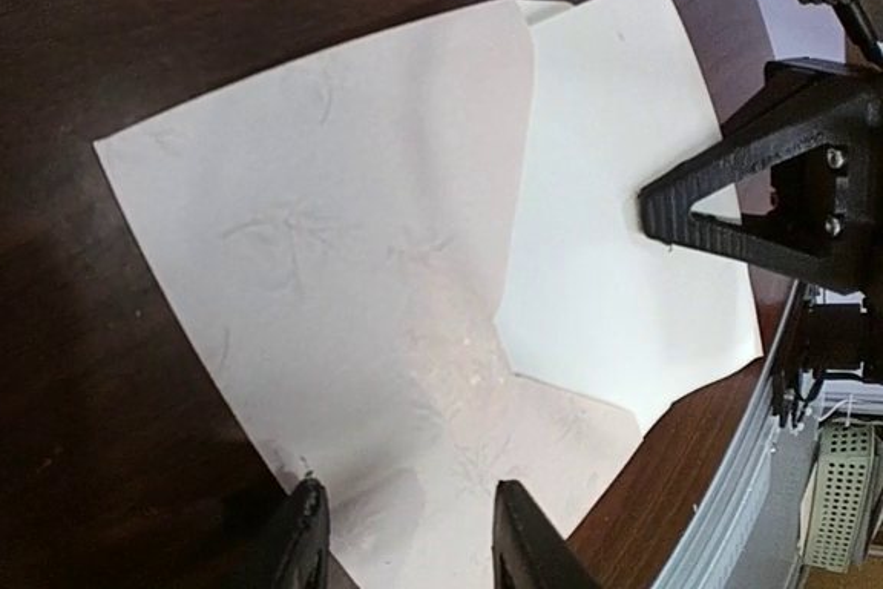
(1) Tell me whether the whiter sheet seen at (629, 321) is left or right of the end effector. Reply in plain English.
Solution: From what I can see, right.
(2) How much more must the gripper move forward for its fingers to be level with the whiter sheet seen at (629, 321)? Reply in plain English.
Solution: About 0.069 meters.
